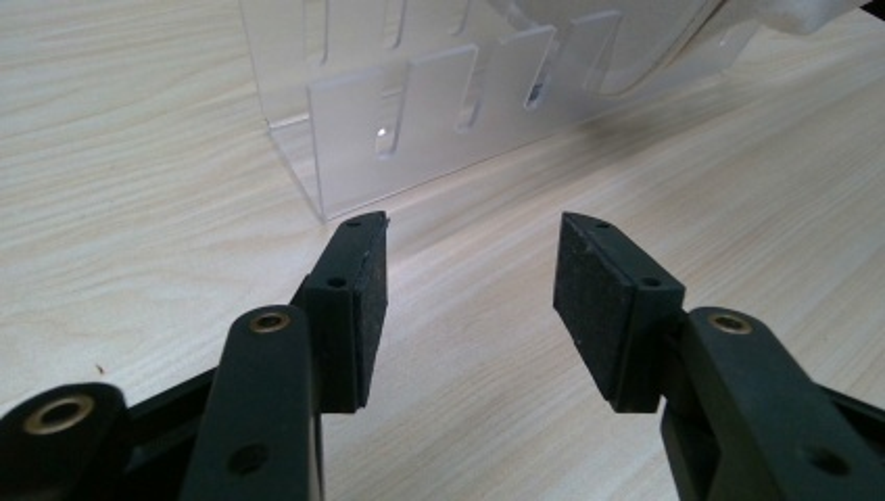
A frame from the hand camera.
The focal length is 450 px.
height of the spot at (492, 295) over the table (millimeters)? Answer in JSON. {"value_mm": 0}
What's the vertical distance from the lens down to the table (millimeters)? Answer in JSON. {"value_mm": 157}
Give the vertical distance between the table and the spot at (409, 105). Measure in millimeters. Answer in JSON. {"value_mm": 50}
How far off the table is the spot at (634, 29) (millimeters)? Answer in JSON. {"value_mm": 64}
